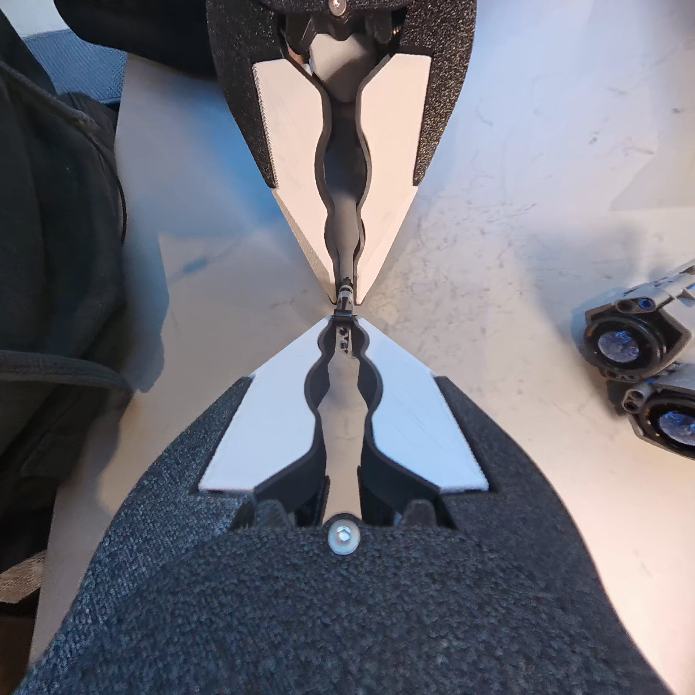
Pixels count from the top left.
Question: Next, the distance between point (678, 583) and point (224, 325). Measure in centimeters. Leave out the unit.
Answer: 28

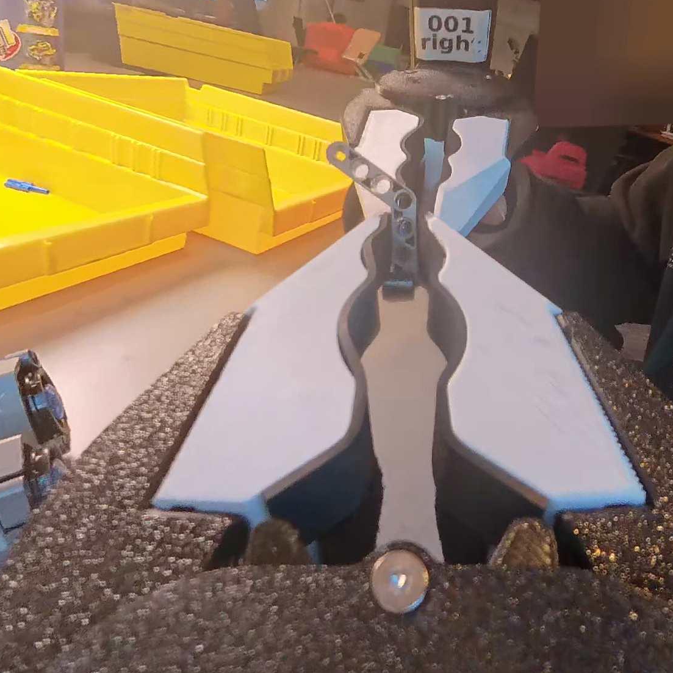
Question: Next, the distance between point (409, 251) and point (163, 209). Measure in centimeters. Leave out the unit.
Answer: 30

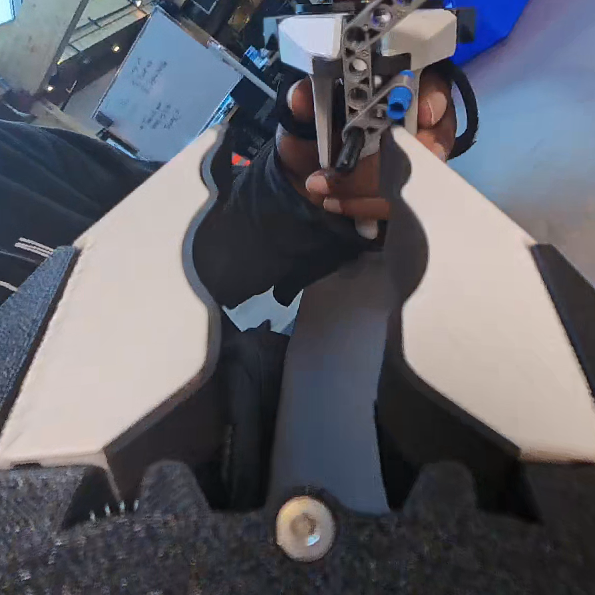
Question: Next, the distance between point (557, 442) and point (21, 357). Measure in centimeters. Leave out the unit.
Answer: 7

